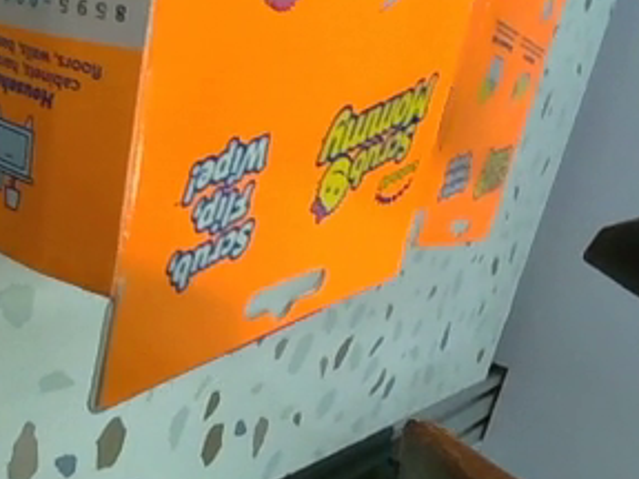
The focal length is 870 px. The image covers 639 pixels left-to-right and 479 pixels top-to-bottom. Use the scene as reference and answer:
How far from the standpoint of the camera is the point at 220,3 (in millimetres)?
113

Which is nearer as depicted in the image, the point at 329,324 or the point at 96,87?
the point at 96,87

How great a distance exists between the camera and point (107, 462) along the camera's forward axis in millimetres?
275

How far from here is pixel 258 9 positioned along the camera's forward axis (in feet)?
0.40

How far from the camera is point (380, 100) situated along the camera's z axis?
6.49 inches

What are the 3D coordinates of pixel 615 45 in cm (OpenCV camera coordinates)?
(24.1, -15.8, 74.2)

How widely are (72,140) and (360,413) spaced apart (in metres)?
0.39

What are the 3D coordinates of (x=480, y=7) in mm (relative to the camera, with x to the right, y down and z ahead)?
(56, -82, 317)

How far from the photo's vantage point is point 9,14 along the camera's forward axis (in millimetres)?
113

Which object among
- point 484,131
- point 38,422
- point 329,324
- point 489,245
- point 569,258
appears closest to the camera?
point 38,422

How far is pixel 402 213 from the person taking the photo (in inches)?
7.72

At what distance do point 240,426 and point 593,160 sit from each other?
1.617 ft

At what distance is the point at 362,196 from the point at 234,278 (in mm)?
41

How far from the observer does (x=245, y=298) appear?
14.9 cm

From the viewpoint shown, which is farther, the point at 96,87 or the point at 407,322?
the point at 407,322

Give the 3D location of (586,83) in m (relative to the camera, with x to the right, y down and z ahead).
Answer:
(0.210, -0.123, 0.715)

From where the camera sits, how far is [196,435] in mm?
323

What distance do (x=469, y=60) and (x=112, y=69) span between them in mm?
238

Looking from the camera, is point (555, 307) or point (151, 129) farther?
point (555, 307)

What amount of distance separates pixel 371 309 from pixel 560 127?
1.010ft

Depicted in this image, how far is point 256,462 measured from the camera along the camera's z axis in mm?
381

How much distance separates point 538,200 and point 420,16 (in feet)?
1.81

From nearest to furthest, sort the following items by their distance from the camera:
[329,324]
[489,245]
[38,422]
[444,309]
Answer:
[38,422], [329,324], [444,309], [489,245]
